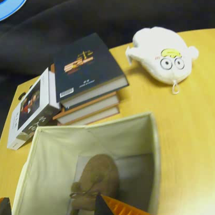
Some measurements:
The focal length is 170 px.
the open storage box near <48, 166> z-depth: 10.8 in
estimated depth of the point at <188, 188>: 11.0 in
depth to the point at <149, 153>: 13.5 in
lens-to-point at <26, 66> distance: 27.8 in
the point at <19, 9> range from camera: 19.7 in
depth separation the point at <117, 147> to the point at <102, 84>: 1.9 in
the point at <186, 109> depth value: 15.5 in
